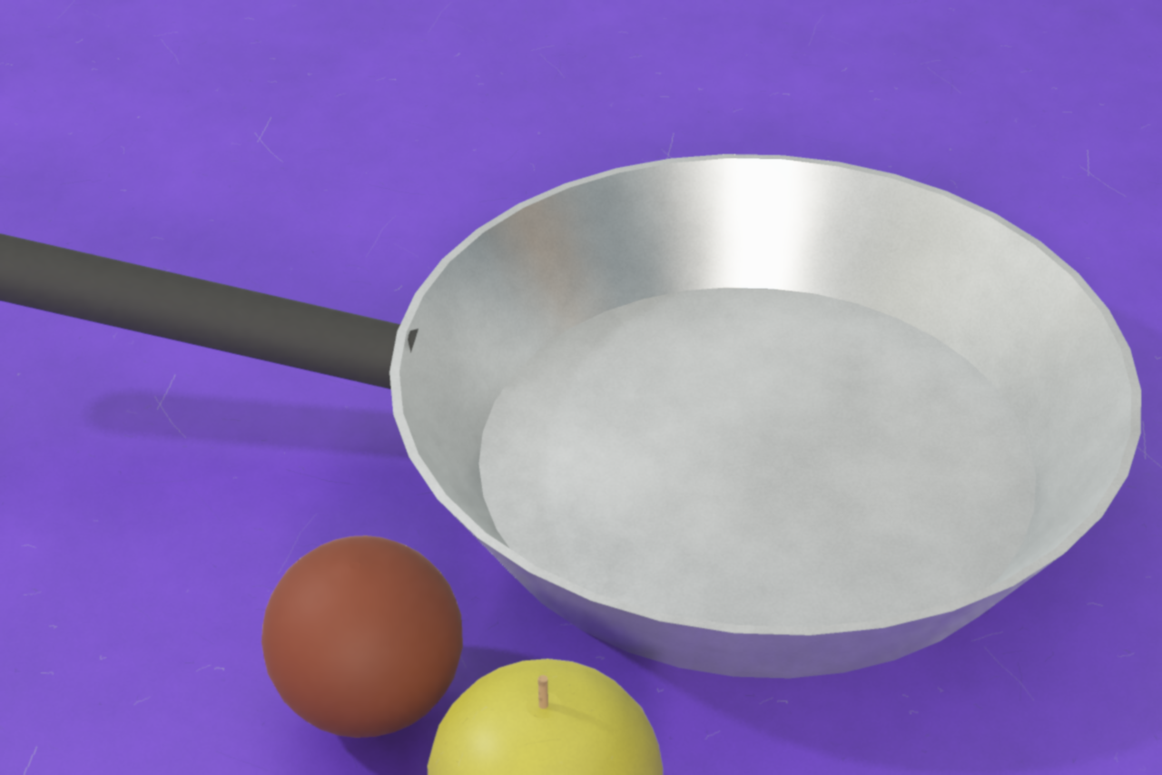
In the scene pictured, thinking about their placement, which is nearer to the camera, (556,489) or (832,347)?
(556,489)

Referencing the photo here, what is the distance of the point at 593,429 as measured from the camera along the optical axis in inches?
26.65

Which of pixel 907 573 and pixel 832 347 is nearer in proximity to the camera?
pixel 907 573

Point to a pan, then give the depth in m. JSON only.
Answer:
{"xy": [718, 400], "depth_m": 0.688}

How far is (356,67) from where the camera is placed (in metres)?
0.867

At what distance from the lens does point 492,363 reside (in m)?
0.691

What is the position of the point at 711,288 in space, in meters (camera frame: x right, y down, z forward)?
(0.048, -0.037, 0.737)

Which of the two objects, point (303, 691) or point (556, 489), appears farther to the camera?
point (556, 489)

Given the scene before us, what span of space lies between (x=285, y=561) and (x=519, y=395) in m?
0.106

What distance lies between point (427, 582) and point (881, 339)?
0.228 meters

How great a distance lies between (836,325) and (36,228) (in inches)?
12.35

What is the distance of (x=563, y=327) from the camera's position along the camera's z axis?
718 mm

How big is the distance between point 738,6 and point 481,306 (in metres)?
0.280

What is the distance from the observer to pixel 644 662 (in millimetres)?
602

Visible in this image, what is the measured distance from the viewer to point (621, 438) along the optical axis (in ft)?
2.209

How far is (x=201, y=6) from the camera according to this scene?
0.908 metres

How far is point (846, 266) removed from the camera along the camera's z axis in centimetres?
72.9

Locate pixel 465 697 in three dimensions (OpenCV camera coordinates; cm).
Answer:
(-3.1, 8.2, 52.7)
